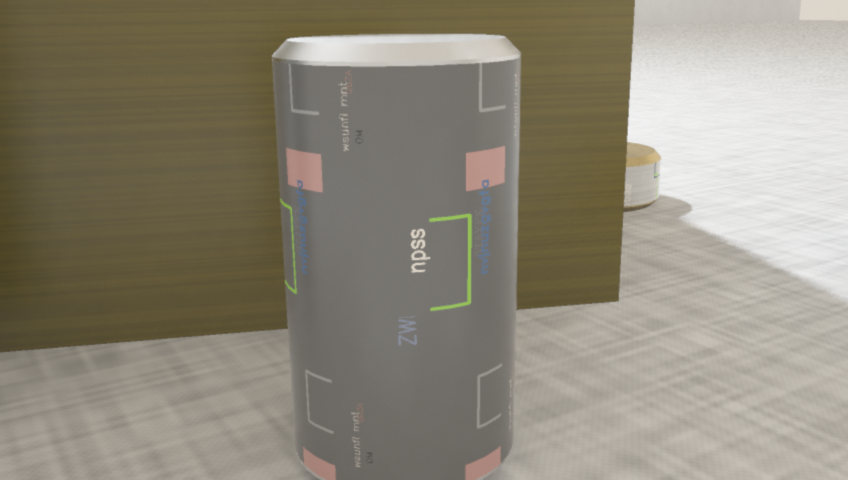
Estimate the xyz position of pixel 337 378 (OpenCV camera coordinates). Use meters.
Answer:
(-0.023, 0.036, 0.220)

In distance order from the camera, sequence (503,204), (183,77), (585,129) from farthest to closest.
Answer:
(585,129), (183,77), (503,204)

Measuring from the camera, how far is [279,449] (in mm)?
258

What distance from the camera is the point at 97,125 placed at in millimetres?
317

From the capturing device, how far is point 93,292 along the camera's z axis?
0.33 meters

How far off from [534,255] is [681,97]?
2.872ft

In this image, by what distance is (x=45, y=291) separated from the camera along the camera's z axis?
330 mm

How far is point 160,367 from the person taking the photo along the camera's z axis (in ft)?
1.04

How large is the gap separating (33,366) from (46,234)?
0.05 meters

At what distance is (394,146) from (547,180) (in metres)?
0.17

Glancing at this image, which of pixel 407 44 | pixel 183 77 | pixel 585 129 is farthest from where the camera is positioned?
pixel 585 129

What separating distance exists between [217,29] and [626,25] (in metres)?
0.16

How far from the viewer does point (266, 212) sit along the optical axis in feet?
1.11

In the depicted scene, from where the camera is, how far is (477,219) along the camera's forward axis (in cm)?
21.1

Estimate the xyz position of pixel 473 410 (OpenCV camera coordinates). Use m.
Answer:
(0.013, 0.045, 0.225)

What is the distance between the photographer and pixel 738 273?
1.368 feet

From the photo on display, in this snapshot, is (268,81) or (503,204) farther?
(268,81)

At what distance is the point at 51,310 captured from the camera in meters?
0.33

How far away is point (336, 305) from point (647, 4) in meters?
4.50

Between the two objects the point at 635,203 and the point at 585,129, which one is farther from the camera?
the point at 635,203

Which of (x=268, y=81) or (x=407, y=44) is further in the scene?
(x=268, y=81)

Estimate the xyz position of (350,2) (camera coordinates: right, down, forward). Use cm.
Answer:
(-2.8, -9.1, 32.3)
